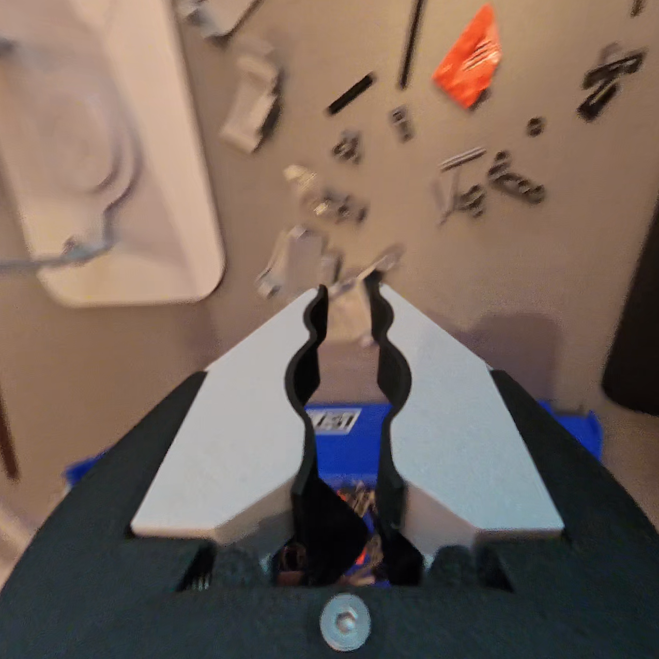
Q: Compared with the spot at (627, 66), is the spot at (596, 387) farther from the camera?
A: yes
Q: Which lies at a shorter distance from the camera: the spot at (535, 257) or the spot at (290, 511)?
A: the spot at (290, 511)
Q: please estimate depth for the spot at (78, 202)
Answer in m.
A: ~0.307 meters
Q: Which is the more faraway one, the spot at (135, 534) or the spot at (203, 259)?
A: the spot at (203, 259)
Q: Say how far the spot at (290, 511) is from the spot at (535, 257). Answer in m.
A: ~0.210 meters
